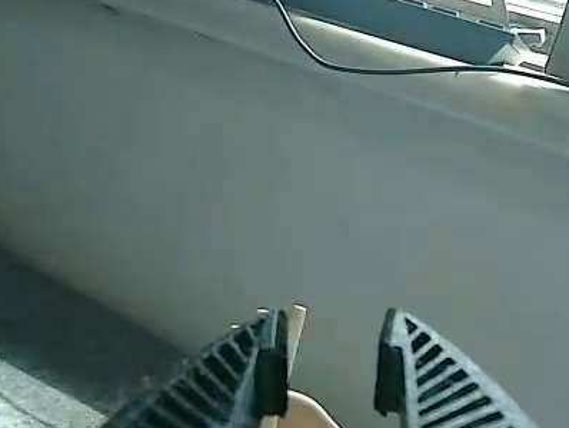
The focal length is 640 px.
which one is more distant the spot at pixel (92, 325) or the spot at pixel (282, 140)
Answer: My answer is the spot at pixel (92, 325).
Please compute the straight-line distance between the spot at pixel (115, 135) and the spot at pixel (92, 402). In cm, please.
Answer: That's roughly 20.7 centimetres.
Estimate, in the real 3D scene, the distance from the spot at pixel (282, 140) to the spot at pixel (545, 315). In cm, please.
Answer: Approximately 20.3 centimetres.
